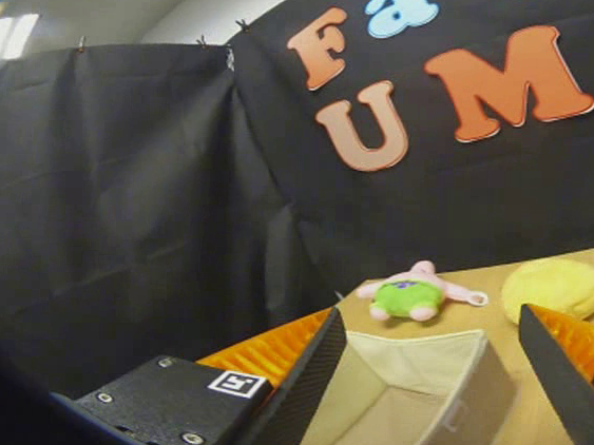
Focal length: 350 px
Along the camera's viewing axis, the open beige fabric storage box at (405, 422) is 35.1 centimetres out.
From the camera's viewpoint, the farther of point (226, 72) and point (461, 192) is point (226, 72).
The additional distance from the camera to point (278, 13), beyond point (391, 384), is 65.7 centimetres.
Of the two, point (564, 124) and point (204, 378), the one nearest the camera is point (204, 378).
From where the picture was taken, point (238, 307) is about 117.3 centimetres away.
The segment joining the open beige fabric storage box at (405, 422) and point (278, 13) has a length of 139.2 centimetres.
